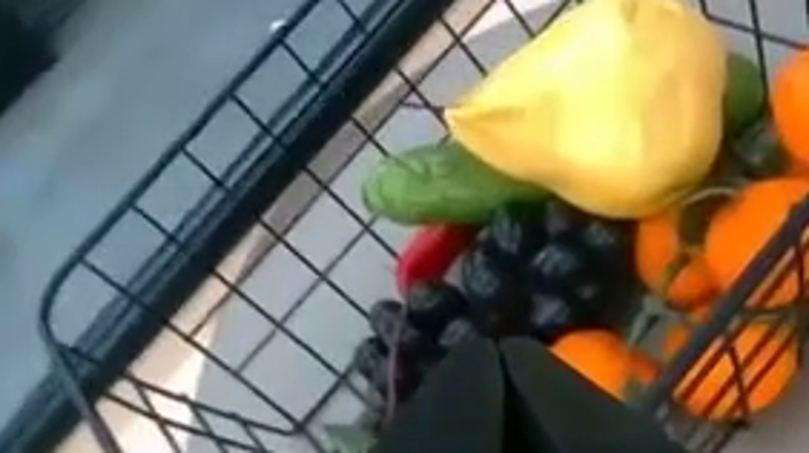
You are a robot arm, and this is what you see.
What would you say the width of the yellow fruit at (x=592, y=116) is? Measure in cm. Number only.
7.7
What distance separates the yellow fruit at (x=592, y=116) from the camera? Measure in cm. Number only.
30.5
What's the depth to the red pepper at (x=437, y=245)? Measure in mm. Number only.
403
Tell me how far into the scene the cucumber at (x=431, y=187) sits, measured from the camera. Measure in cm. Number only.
37.3
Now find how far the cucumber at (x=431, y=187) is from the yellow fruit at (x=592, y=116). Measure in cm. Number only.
8.7
